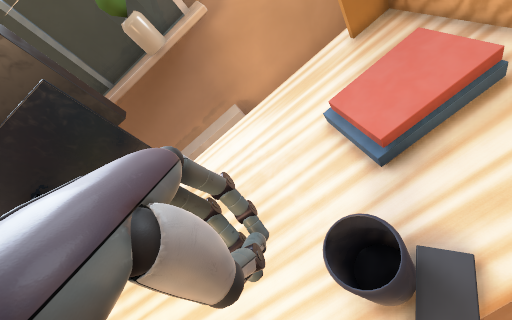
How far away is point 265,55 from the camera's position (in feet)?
4.42

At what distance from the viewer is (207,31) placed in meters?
1.17

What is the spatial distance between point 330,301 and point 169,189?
1.239ft

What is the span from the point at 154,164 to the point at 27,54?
1.939 feet

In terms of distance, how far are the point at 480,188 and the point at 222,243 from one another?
0.42 meters

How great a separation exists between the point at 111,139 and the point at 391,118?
25.81 inches

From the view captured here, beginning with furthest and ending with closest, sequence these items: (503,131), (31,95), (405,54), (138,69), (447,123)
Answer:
(138,69), (31,95), (405,54), (447,123), (503,131)

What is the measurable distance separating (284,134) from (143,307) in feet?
1.87

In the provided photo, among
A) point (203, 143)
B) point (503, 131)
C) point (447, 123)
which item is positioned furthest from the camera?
point (203, 143)

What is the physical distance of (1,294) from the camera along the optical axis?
4.3 cm

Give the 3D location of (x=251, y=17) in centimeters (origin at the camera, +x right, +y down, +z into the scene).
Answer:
(-2.3, -73.1, 120.5)

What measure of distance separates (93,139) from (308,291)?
0.62 metres

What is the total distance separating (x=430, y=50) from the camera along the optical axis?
17.18 inches

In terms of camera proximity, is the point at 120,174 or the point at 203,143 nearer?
the point at 120,174

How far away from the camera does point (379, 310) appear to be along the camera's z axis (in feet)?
1.09

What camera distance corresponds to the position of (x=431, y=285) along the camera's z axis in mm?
298

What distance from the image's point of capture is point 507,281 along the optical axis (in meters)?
0.28

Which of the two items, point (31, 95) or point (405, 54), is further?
point (31, 95)

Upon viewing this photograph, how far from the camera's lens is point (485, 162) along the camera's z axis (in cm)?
35.3

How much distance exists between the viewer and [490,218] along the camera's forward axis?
12.52 inches

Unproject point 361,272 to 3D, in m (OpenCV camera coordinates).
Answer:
(0.165, 0.176, 0.367)

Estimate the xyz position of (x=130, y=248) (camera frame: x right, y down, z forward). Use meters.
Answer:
(-0.037, 0.026, 0.068)

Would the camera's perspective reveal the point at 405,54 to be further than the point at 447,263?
Yes
